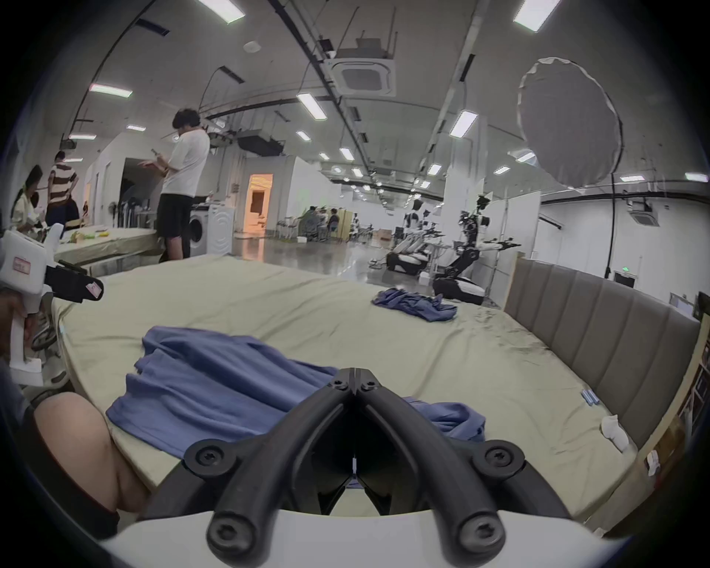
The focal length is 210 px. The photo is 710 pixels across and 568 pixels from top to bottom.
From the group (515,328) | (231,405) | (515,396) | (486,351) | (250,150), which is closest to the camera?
(231,405)

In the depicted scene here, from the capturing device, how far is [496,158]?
558.2cm

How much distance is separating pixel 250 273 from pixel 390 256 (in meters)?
3.575

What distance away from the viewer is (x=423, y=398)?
1.198ft

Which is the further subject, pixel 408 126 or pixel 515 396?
pixel 408 126

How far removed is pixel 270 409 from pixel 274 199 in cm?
786.4

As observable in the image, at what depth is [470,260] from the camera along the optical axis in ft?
8.197

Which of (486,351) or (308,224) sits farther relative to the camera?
(308,224)

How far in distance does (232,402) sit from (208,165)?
8974 mm

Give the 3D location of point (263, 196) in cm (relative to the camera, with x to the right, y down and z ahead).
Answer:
(-341.1, -328.2, 691.2)

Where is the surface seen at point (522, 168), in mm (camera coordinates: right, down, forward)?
(6488, -4513, 5601)

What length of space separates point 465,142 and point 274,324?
287.53 inches

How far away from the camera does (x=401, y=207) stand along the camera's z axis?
25.345ft

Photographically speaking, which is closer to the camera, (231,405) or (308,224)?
(231,405)

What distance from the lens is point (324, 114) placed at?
4038 millimetres

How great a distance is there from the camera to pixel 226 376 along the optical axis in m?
0.296

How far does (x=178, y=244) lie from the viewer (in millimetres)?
1412

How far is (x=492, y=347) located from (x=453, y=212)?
6.067 meters

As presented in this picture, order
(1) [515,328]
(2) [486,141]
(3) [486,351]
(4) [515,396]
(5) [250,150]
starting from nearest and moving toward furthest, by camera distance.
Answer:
(4) [515,396] < (3) [486,351] < (1) [515,328] < (2) [486,141] < (5) [250,150]

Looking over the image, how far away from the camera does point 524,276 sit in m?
0.907

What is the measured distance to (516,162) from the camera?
5.537 metres

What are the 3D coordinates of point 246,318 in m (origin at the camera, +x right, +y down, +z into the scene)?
(-0.310, 0.096, 0.544)

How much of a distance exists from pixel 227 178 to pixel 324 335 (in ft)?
27.281
